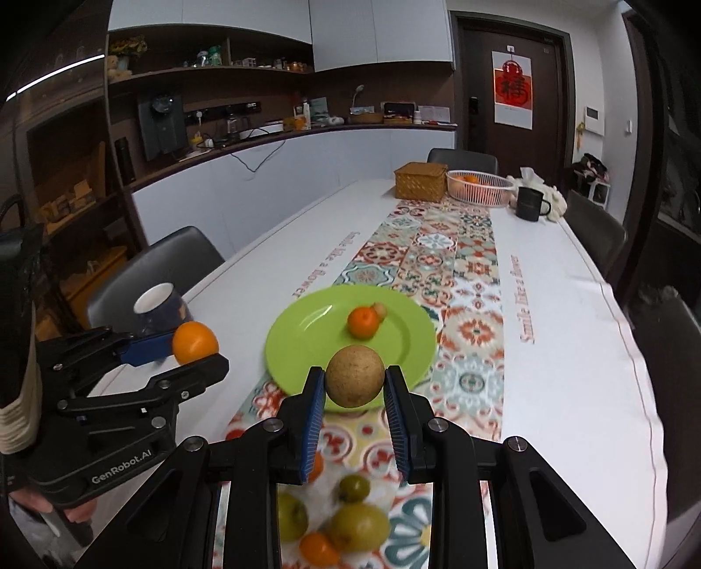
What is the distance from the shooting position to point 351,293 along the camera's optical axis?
1.360 ft

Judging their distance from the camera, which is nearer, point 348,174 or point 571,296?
point 571,296

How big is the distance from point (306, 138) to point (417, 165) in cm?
93.1

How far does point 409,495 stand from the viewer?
0.642ft

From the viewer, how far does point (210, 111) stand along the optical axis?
1131 mm

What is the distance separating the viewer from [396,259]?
1.724 ft

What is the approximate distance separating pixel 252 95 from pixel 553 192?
190.1 centimetres

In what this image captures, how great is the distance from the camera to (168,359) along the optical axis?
1.134ft

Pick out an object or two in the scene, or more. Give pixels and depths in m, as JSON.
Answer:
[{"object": "tiny pale fruit", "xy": [380, 310], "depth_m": 0.363}, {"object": "round brown fruit", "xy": [355, 382], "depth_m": 0.103}]

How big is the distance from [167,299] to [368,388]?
1.177 ft

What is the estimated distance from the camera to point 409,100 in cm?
162.0

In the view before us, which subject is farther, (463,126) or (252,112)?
(463,126)

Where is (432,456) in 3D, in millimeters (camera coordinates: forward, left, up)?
(64, -22, -43)

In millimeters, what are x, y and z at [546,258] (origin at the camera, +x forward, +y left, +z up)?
(503, -443, 98)

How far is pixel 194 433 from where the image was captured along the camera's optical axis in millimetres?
250

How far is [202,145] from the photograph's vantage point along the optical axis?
1.092 metres

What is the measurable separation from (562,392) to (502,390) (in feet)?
0.298
